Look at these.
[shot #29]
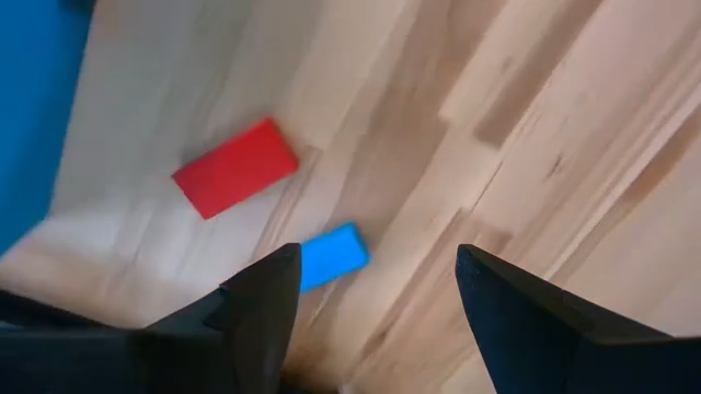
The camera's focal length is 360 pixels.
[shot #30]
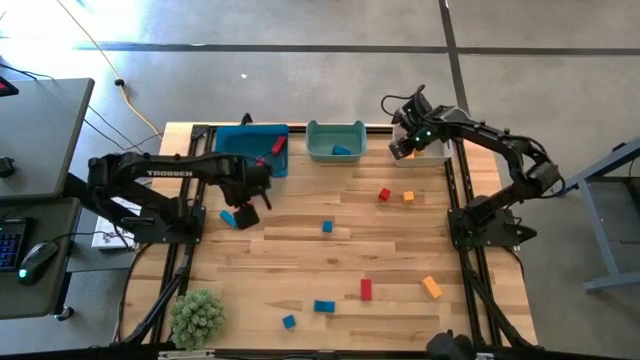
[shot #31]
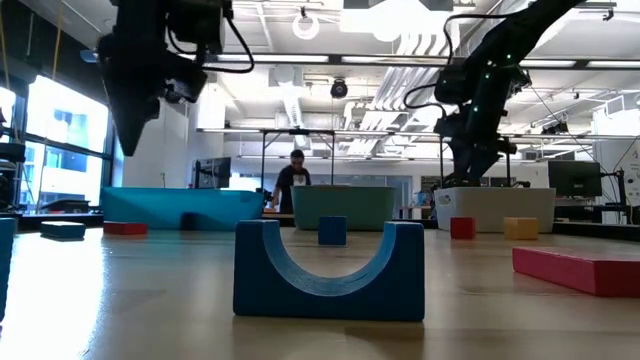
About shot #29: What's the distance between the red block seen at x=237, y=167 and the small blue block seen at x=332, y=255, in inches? 2.9 inches
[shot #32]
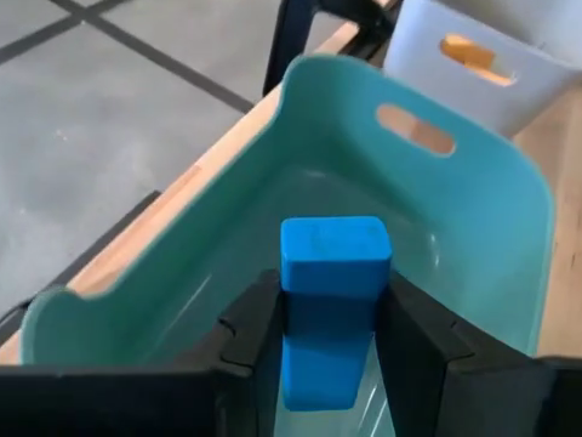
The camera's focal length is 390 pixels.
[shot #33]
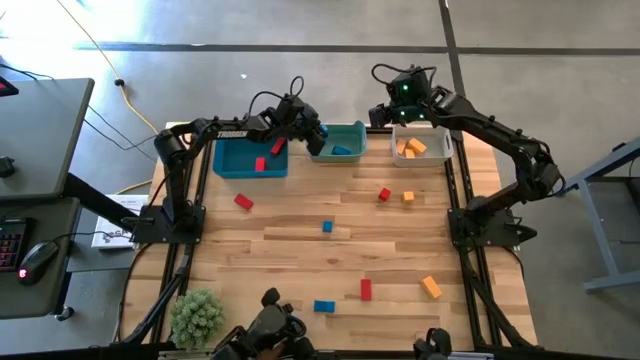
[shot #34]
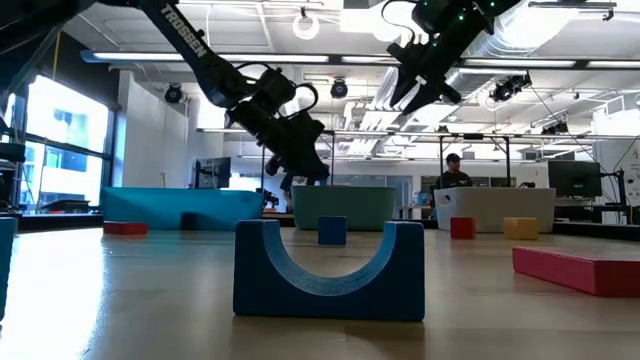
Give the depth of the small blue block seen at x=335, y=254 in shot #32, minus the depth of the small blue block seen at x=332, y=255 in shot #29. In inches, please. -4.9 inches
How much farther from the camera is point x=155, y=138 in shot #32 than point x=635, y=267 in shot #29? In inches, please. 41.4 inches
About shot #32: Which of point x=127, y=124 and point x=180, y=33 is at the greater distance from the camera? point x=180, y=33
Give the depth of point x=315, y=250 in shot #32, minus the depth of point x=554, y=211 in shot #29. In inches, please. -5.4 inches
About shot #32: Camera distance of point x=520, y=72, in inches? 10.4 inches
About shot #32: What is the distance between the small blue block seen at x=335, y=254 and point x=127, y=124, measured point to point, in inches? 54.3 inches
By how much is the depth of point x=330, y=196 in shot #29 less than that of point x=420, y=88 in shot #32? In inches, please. 3.7 inches
